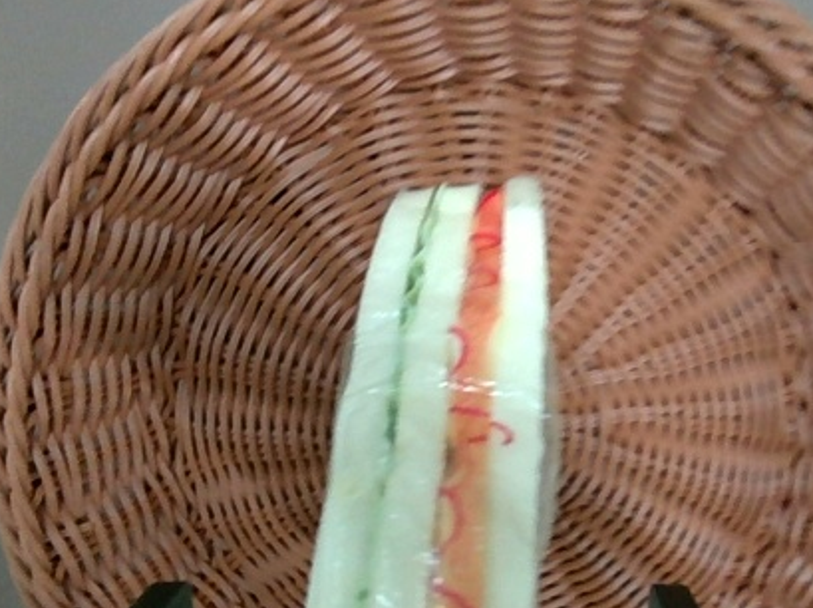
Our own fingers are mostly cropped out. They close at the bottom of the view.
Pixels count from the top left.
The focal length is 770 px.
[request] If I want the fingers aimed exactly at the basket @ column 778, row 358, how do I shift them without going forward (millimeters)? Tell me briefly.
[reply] 112 mm right and 32 mm up.
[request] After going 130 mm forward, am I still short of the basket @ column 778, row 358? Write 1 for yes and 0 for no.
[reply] 0
